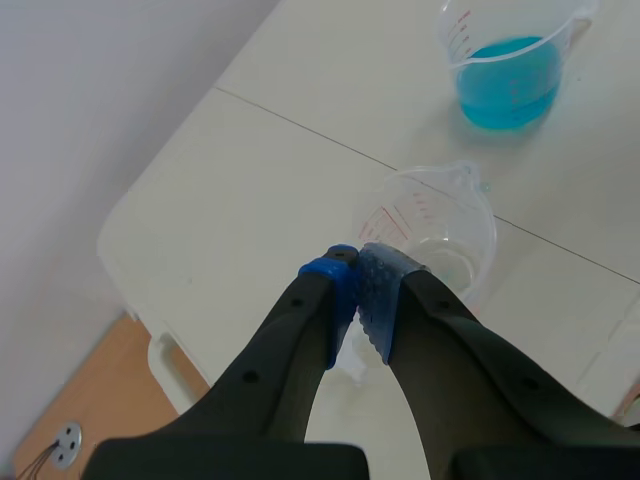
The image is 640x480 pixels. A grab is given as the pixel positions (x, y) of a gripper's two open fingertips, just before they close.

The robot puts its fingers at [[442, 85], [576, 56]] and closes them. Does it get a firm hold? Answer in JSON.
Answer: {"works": true}

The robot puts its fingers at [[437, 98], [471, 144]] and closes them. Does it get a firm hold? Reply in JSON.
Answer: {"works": false, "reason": "misses"}

